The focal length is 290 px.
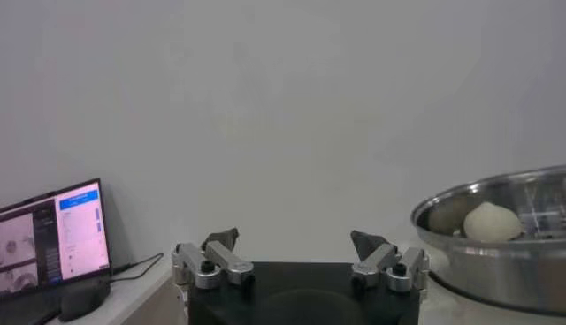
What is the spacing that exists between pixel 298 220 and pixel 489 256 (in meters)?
0.47

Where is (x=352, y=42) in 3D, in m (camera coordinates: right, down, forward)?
(0.161, -0.286, 0.686)

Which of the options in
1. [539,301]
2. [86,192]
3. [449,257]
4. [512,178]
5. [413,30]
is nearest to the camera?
[539,301]

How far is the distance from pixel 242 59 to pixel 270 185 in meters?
0.32

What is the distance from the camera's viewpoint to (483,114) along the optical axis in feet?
2.16

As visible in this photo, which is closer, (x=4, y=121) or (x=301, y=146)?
(x=301, y=146)

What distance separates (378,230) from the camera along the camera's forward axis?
70.6 cm

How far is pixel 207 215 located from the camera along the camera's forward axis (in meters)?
0.76

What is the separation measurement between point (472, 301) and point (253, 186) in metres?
0.51

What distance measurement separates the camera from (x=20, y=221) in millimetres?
788

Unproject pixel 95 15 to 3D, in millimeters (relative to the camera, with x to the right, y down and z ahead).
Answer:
(-502, -395, 768)

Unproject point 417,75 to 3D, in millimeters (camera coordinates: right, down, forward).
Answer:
(310, -205, 671)

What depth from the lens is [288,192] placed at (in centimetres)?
72.7

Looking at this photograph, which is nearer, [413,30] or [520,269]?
[520,269]

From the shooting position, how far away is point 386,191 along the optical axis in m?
0.70

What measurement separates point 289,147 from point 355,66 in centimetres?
24.7

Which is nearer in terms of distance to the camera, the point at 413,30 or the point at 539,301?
the point at 539,301

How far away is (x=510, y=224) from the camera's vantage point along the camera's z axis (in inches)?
16.98

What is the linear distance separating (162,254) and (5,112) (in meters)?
0.60

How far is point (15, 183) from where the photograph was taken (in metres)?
0.82

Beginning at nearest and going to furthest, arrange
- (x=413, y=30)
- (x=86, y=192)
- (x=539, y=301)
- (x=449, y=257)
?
(x=539, y=301) → (x=449, y=257) → (x=413, y=30) → (x=86, y=192)

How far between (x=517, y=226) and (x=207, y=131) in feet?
2.15

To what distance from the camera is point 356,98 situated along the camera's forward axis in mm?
692
